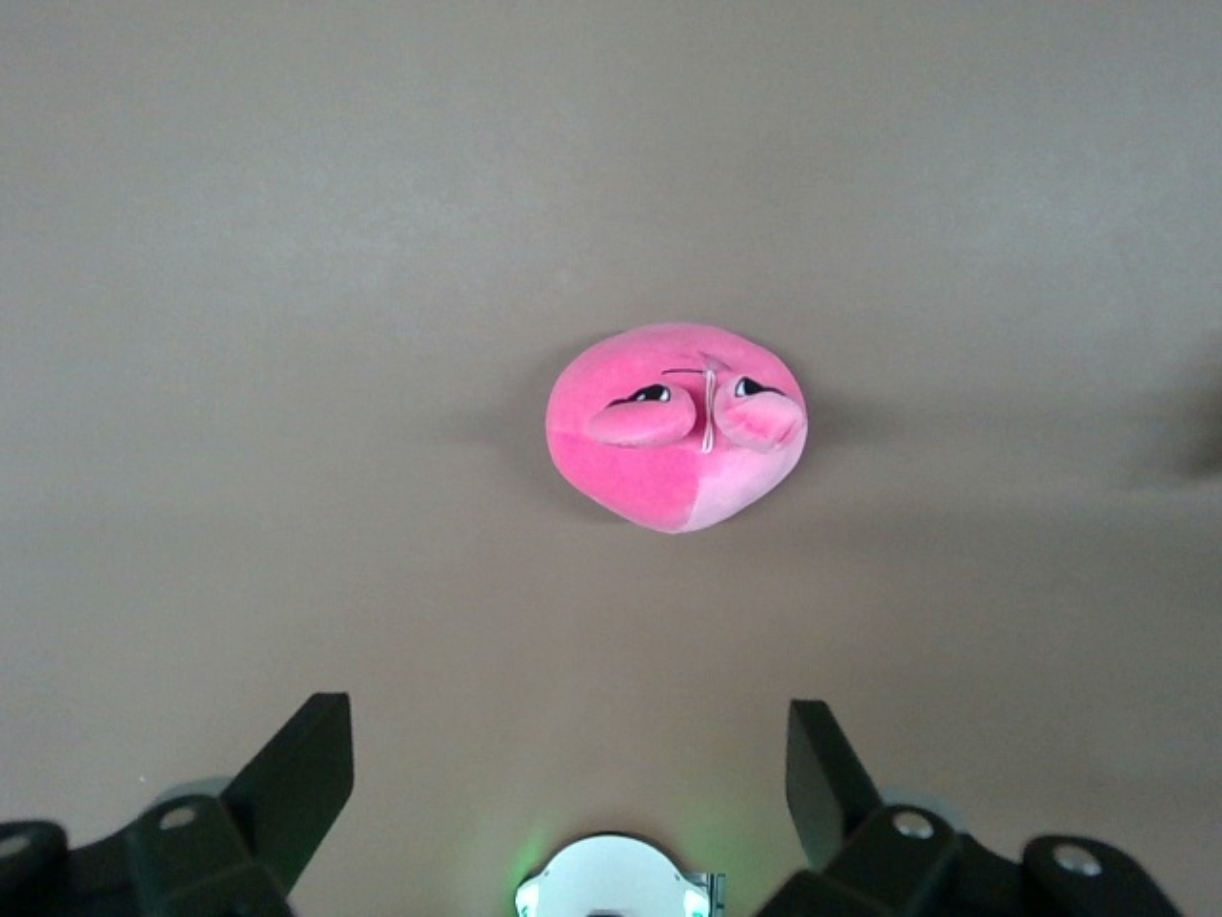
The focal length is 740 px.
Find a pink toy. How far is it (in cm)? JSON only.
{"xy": [676, 421], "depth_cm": 41.2}
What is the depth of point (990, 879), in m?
0.101
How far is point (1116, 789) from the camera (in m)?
0.633
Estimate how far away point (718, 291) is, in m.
0.567
